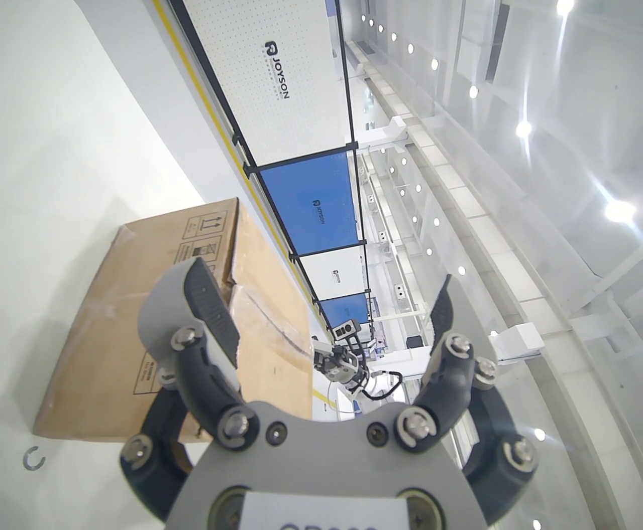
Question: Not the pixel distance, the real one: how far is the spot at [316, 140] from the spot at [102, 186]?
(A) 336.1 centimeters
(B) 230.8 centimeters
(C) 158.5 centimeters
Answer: B

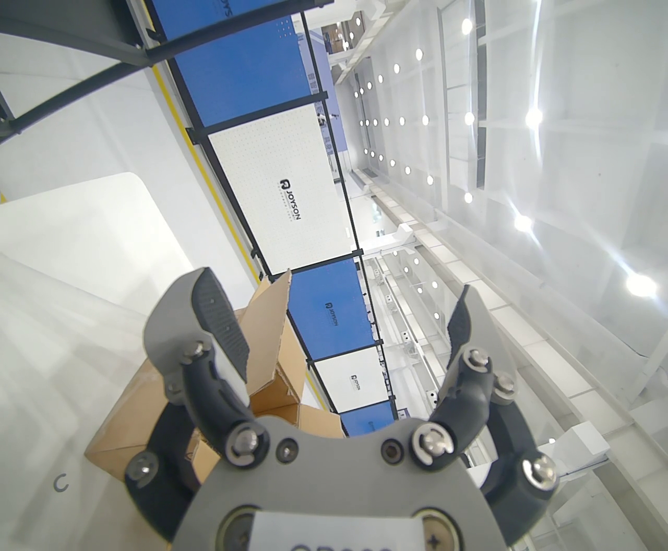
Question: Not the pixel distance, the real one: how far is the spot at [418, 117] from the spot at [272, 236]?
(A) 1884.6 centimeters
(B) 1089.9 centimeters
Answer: B

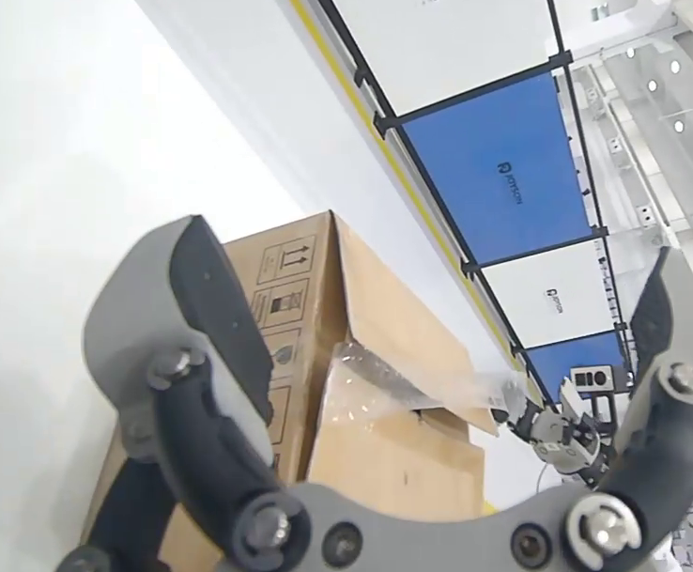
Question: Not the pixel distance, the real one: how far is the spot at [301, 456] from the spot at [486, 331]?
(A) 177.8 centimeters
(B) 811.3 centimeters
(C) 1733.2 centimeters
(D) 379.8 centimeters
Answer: D

